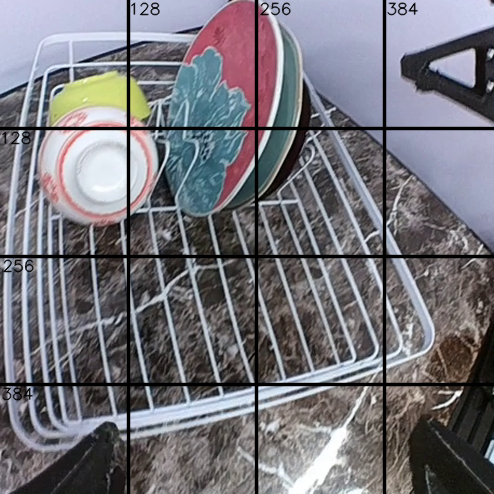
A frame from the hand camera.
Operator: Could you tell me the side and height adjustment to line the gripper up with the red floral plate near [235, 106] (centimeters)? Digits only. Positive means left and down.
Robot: [+2.6, -7.4]
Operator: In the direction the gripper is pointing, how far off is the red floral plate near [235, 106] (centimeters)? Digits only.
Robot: 28.2
